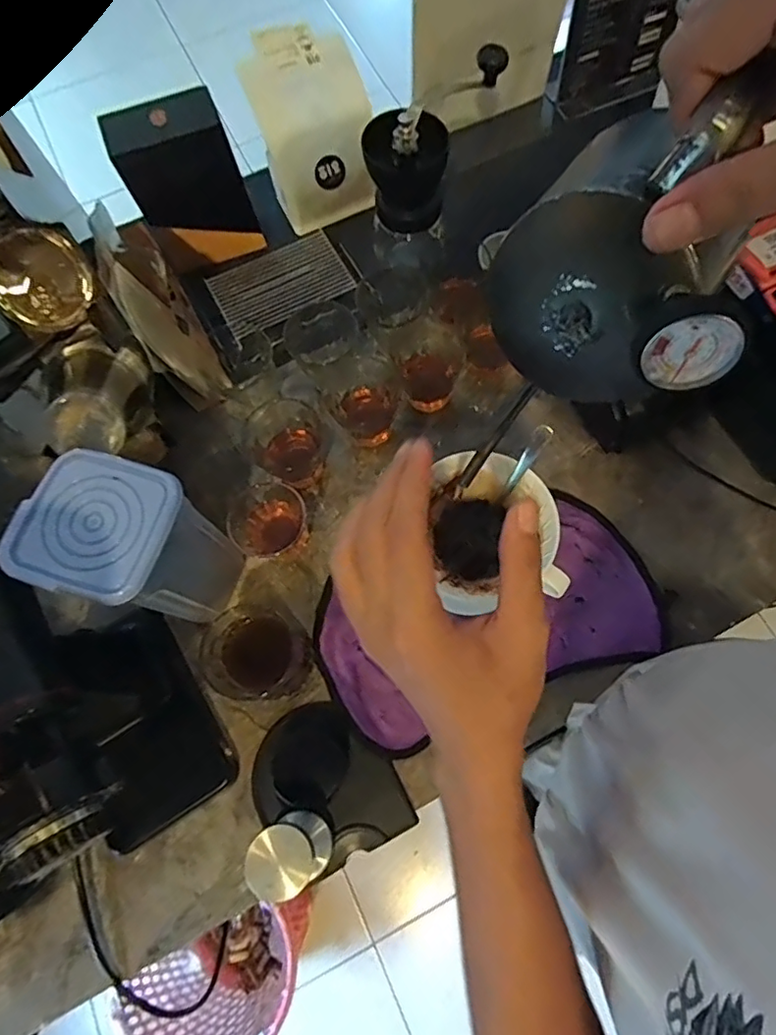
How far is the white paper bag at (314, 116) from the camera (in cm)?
67.2
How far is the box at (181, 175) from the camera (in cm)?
64.5
